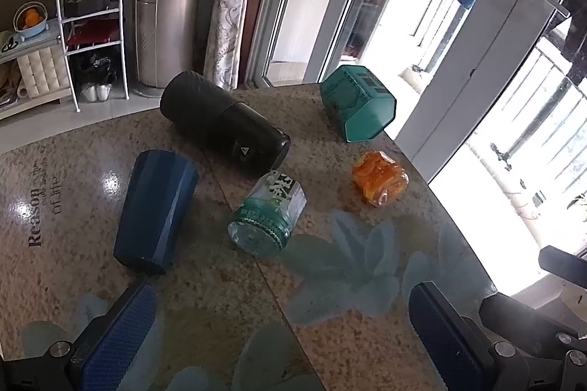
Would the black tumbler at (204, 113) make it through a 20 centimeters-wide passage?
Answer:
yes
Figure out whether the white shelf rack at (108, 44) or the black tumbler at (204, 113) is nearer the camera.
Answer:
the black tumbler
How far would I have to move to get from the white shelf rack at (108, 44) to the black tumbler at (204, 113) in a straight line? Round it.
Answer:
Just about 128 centimeters.
